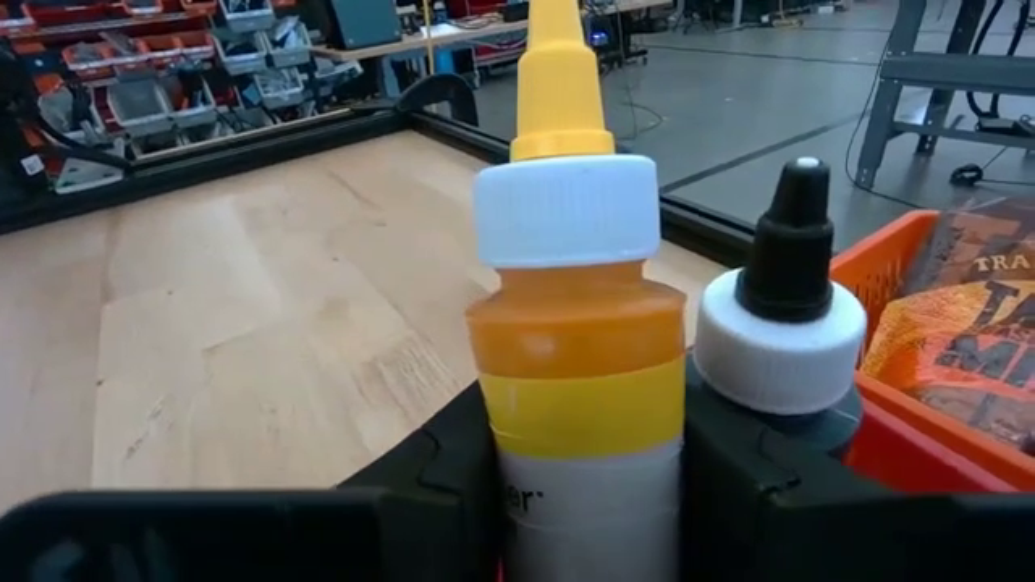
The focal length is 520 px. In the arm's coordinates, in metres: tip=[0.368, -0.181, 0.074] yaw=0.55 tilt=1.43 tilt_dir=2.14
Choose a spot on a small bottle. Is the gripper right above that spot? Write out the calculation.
Small bottle: at (578, 346)
Where the gripper would land: (570, 382)
Error right in the image ≈ 0.000 m
Error up in the image ≈ -0.033 m, after correcting for the viewing angle (in raw pixels, the point is above the landing spot)
Image right, in the arm's axes = (cos(yaw), sin(yaw)) = (cos(0.55), sin(0.55)) = (0.853, 0.523)
Image up, in the arm's axes = (-sin(yaw), cos(yaw)) = (-0.523, 0.853)
Move = error right × image right + error up × image up = 0.000 × (0.853, 0.523) + (-0.033) × (-0.523, 0.853) = (0.017, -0.028) m
Target = tip + move = (0.368, -0.181) + (0.017, -0.028) = (0.385, -0.209) m
Length of the move = √(0.017² + (-0.028)²) = 0.033 m
Lined up (within 0.02 m)? 0.033 ≥ 0.02, so no
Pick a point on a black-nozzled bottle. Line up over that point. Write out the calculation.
Black-nozzled bottle: at (785, 330)
Where the gripper would land: (570, 382)
Error right in the image ≈ 0.034 m
Error up in the image ≈ -0.015 m, after correcting for the viewing angle (in raw pixels, the point is above the landing spot)
Image right, in the arm's axes = (cos(yaw), sin(yaw)) = (cos(0.55), sin(0.55)) = (0.853, 0.523)
Image up, in the arm's axes = (-sin(yaw), cos(yaw)) = (-0.523, 0.853)
Move = error right × image right + error up × image up = 0.034 × (0.853, 0.523) + (-0.015) × (-0.523, 0.853) = (0.037, 0.005) m
Target = tip + move = (0.368, -0.181) + (0.037, 0.005) = (0.405, -0.176) m
Length of the move = √(0.037² + 0.005²) = 0.037 m
Lined up to begin with (within 0.02 m)? 0.037 ≥ 0.02, so no
